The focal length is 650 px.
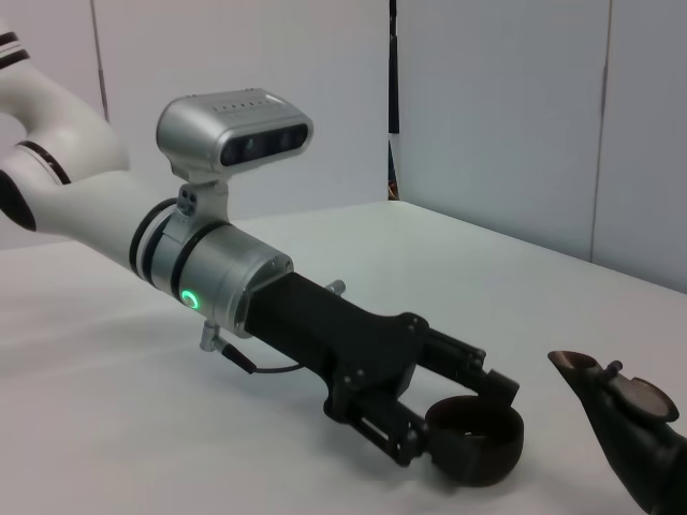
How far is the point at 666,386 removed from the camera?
0.444 m

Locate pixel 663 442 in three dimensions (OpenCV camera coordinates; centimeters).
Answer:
(12.5, 7.4, 26.3)

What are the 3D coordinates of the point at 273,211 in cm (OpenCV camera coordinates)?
(-11.1, -6.8, 93.3)

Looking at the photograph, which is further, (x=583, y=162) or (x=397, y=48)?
(x=397, y=48)

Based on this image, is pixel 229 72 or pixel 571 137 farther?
pixel 229 72

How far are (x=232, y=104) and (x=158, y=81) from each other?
1.651ft

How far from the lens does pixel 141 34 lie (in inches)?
31.17

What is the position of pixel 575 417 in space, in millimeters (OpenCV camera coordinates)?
(140, 99, 409)

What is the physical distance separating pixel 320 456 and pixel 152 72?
600mm

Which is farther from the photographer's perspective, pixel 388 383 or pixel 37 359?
pixel 37 359

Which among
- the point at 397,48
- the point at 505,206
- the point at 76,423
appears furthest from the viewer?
the point at 397,48

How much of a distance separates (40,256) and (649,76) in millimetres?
675

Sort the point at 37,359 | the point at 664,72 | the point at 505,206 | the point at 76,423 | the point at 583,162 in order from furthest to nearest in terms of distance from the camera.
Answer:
the point at 505,206, the point at 583,162, the point at 664,72, the point at 37,359, the point at 76,423

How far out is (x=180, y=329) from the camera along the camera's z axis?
54.9cm

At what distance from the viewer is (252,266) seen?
14.79 inches

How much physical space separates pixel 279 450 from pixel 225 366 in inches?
4.69

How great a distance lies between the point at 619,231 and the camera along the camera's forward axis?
666 millimetres

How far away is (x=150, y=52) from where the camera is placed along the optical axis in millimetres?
803

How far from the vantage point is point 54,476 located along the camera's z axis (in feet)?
1.188

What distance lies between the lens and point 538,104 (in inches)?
28.85

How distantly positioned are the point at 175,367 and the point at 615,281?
426 millimetres

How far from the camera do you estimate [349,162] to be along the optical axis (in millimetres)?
961

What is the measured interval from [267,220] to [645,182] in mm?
491
